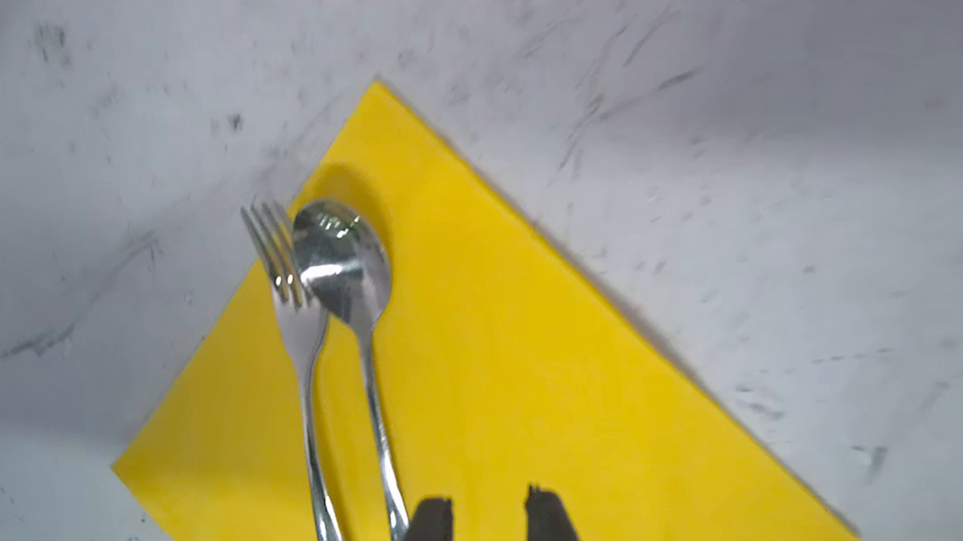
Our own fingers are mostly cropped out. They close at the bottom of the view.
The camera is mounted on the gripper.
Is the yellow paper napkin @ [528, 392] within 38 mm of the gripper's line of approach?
Nope.

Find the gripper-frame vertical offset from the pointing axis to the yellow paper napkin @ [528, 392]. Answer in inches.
Down 2.1 in.

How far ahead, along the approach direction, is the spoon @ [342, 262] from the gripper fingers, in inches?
4.0 in.

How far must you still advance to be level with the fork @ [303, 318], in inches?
4.5 in.

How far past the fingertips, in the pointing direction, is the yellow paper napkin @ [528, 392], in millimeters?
82 mm.

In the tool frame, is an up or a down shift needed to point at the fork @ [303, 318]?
Down.

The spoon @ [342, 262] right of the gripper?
Nope.

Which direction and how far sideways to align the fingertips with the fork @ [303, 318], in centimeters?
Left 6.6 cm.

